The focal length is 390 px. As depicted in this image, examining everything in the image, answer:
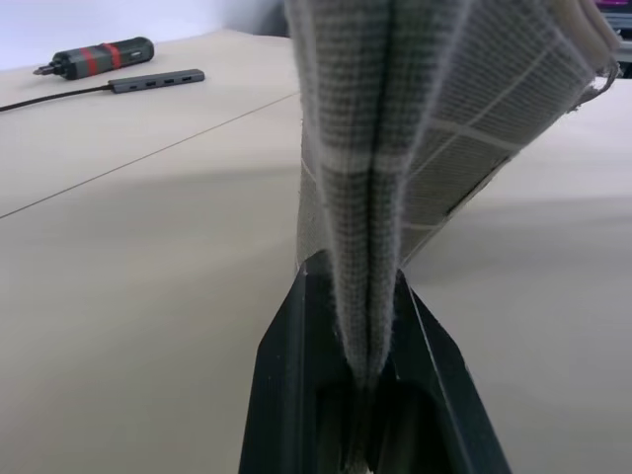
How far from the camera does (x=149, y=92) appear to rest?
1.456 ft

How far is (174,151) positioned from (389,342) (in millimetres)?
288

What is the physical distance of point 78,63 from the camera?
47.5 cm

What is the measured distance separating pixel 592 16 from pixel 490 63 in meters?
0.031

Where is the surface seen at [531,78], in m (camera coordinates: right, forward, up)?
(0.046, 0.081, 0.034)

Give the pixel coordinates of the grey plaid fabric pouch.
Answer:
(395,148)

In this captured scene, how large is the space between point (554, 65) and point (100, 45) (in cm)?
58.8

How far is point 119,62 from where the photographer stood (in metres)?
0.526

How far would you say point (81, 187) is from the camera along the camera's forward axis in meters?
0.259

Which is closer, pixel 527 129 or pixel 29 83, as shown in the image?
pixel 527 129

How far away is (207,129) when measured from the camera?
13.63 inches

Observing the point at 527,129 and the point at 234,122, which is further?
the point at 234,122

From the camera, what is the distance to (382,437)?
2.41 inches

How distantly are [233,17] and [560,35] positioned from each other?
91.2 cm

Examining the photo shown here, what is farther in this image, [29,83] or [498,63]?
[29,83]

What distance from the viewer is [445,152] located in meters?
0.091

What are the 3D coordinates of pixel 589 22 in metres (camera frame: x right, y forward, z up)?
(0.057, 0.080, 0.045)

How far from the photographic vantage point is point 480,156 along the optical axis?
9.9 centimetres
